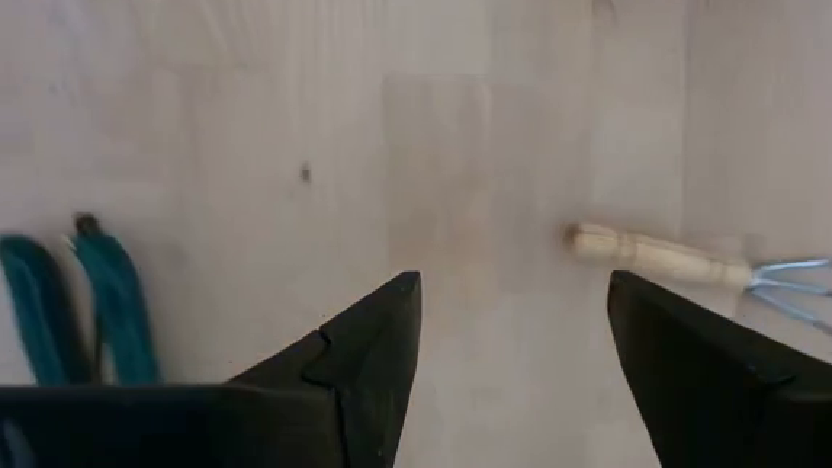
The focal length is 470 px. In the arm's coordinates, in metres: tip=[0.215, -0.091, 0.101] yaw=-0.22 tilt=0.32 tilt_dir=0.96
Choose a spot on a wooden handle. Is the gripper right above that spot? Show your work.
Wooden handle: pixel (646, 256)
Where the gripper would land: (459, 232)
Error right in the image ≈ 0.091 m
Error up in the image ≈ -0.011 m
Image right, in the arm's axes = (cos(yaw), sin(yaw)) = (cos(-0.22), sin(-0.22)) = (0.976, -0.218)
Image up, in the arm's axes = (-sin(yaw), cos(yaw)) = (0.218, 0.976)
Move = error right * image right + error up * image up = 0.091 * (0.976, -0.218) + (-0.011) * (0.218, 0.976) = (0.086, -0.031) m
Goal = tip + move = (0.215, -0.091) + (0.086, -0.031) = (0.301, -0.122) m
Distance to move = sqrt(0.086^2 + (-0.031)^2) = 0.091 m
Lined up (within 0.02 m)? 0.091 >= 0.02, so no
